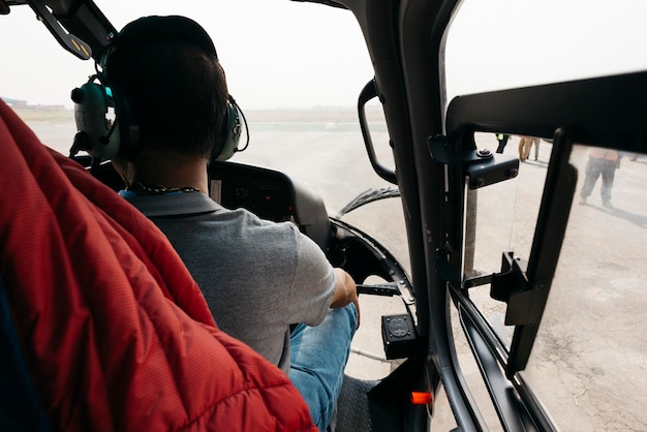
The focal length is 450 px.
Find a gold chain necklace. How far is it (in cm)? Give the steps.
Pixel: (159, 188)
Endpoints: (126, 188), (198, 190)
Size in pixels = √((198 - 126)² + (190 - 188)²) = 72 px
Real size ≈ 9.9 cm
Distance = focal length · real size / size in pixels = 450 · 9.9 / 72 = 61.9 cm
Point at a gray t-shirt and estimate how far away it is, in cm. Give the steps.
Pixel: (246, 269)
Endpoints: (126, 192), (314, 325)
Size in pixels = √((314 - 126)² + (325 - 192)²) = 230 px
Real size ≈ 30.6 cm
Distance = focal length · real size / size in pixels = 450 · 30.6 / 230 = 59.9 cm
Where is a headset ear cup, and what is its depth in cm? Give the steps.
Pixel: (94, 121)
Endpoints: (86, 83), (102, 159)
Size in pixels = √((102 - 86)² + (159 - 83)²) = 78 px
Real size ≈ 12.1 cm
Distance = focal length · real size / size in pixels = 450 · 12.1 / 78 = 69.8 cm
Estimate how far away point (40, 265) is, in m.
0.295
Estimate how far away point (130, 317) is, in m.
0.310
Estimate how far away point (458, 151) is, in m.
0.689
